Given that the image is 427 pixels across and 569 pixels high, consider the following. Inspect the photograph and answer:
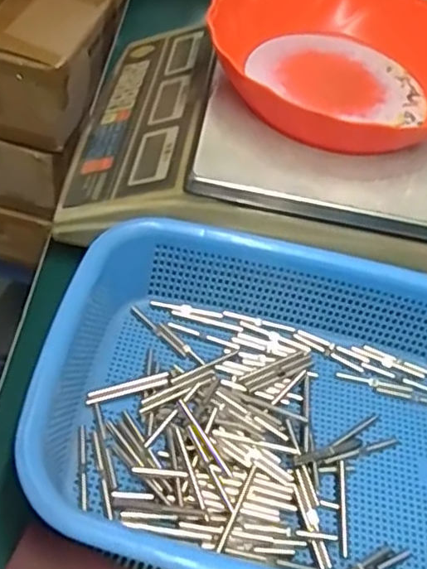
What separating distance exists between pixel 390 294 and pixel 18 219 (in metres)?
0.530

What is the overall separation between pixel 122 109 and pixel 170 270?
0.164 meters

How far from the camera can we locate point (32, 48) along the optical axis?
60.5 cm

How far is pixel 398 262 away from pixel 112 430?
220 millimetres

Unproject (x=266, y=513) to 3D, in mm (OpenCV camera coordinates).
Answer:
(30, 131, 375)

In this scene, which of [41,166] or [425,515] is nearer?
[425,515]

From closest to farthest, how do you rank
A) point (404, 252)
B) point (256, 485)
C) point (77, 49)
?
point (256, 485) < point (404, 252) < point (77, 49)

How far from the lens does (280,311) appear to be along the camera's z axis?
456mm

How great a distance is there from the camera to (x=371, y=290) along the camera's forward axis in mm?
435

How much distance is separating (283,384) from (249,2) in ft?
0.980

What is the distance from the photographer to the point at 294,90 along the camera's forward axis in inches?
18.08

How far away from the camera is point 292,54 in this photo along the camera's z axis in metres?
0.488

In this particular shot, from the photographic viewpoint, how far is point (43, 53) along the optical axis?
60.5 cm

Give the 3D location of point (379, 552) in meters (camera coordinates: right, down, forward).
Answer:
(0.094, 0.151, 0.379)

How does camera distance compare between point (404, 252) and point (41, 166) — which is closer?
point (404, 252)

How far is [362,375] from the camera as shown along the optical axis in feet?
1.464

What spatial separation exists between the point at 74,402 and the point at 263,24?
0.328 meters

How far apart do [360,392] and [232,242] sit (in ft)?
0.447

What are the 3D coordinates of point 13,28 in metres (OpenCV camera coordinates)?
(-0.214, -0.273, 0.610)

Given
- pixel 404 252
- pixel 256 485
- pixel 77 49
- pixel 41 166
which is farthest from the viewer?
pixel 41 166

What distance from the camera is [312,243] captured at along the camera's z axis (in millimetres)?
423

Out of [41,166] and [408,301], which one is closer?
[408,301]

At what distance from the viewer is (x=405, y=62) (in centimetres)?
49.6
